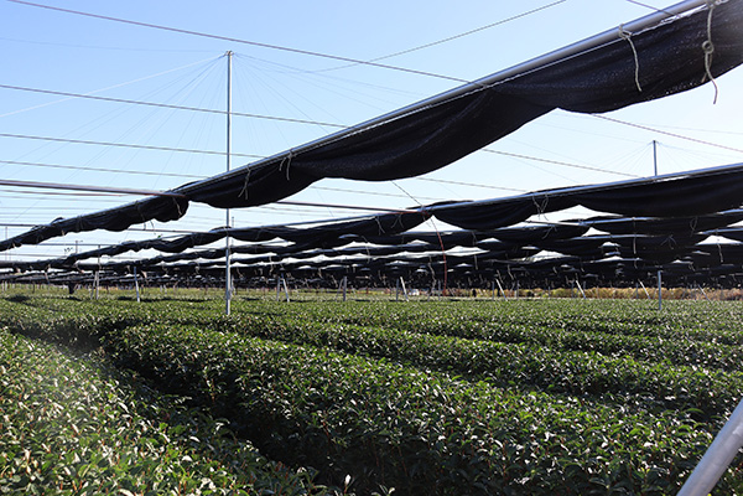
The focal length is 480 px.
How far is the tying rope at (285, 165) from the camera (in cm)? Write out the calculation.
Opposite edges: (291, 153), (287, 180)
Physical size ~ 29.7 cm
Size in the image = sqrt((291 - 287)**2 + (180 - 153)**2) = 27 px
Distance = focal length * physical size / size in the image = 480 * 29.7 / 27 = 528.0 cm
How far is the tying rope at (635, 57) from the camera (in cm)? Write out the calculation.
Opposite edges: (621, 25), (642, 92)
Physical size ~ 38.1 cm
Size in the image = sqrt((642 - 621)**2 + (92 - 25)**2) = 70 px
Distance = focal length * physical size / size in the image = 480 * 38.1 / 70 = 261.3 cm
